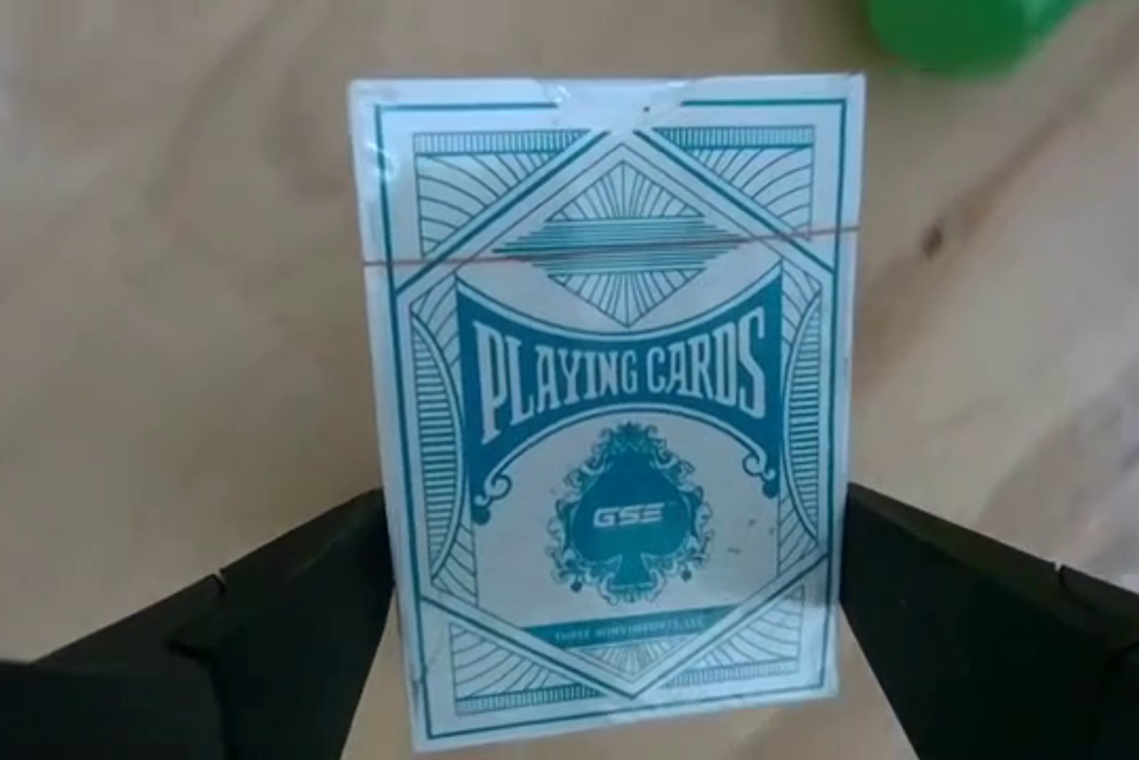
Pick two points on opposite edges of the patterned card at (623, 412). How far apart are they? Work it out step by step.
Real size: about 5.9 cm
Opposite edges: (379, 415), (847, 410)
Size in the image = sqrt((847 - 379)^2 + (415 - 410)^2) = 468 px
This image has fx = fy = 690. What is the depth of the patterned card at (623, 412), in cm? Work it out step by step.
Distance from the camera = focal length * real size / size in the image = 690 * 5.9 / 468 = 8.7 cm
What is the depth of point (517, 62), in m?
0.092
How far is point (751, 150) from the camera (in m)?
0.079
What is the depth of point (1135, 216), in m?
0.100
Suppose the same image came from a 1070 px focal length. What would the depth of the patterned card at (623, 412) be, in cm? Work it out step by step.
Distance from the camera = focal length * real size / size in the image = 1070 * 5.9 / 468 = 13.5 cm
